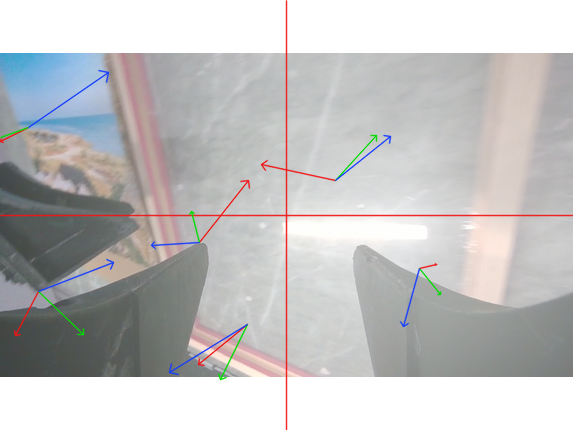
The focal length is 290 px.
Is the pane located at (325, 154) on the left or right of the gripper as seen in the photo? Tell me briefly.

The pane located at (325, 154)? right.

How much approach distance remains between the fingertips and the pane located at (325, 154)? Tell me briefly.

Estimated 3.7 inches.

